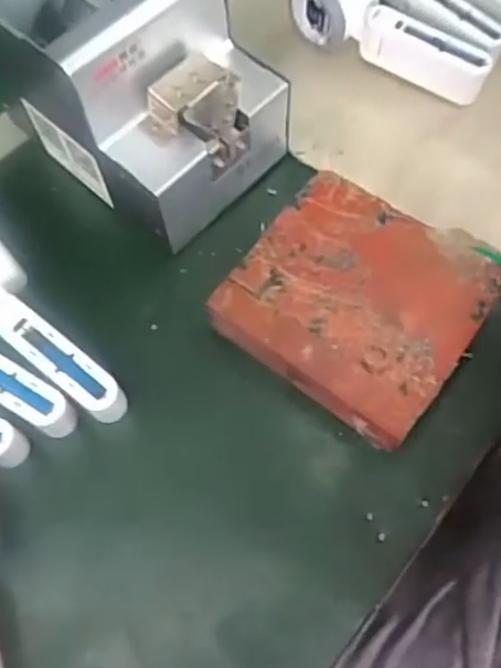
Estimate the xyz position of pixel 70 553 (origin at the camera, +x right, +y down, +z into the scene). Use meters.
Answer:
(-0.103, 0.125, 0.388)

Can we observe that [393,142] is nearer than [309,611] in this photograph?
No

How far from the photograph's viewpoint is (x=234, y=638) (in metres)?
0.37

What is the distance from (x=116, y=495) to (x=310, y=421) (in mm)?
125

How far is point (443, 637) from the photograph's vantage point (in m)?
0.50

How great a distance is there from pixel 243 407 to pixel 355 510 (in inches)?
3.57

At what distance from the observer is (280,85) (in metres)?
0.42

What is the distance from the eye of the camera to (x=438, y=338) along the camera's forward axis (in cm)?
39.1

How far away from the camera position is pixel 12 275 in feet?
1.40

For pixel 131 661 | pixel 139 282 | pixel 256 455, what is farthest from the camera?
pixel 139 282

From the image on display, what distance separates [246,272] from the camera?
16.40 inches

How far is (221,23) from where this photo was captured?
1.375 feet

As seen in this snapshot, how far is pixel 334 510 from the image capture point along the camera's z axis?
15.72 inches

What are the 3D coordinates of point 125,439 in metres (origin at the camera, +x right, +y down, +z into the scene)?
(-0.077, 0.065, 0.415)

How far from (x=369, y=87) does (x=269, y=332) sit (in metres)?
0.24

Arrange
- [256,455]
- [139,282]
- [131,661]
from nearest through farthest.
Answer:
[131,661] → [256,455] → [139,282]

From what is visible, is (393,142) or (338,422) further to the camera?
(393,142)

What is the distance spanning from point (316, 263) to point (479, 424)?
142mm

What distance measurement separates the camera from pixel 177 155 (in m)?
0.41

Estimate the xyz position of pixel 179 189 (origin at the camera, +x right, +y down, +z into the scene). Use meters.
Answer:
(-0.044, -0.090, 0.405)

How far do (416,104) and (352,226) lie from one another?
0.15 m

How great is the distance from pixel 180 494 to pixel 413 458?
141mm

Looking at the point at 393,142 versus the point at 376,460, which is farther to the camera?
the point at 393,142
